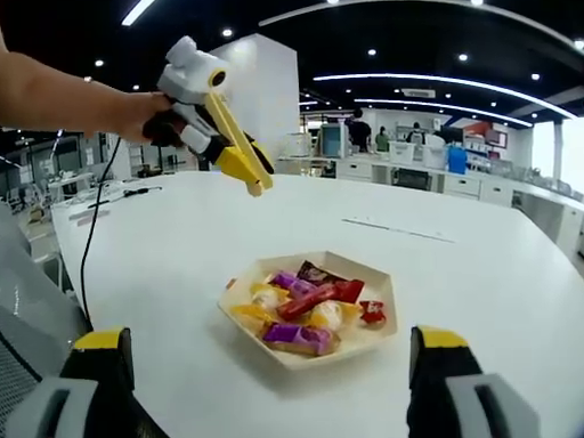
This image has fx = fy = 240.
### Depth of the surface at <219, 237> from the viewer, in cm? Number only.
51.3

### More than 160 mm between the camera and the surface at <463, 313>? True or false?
True

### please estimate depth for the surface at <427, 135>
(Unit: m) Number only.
2.131

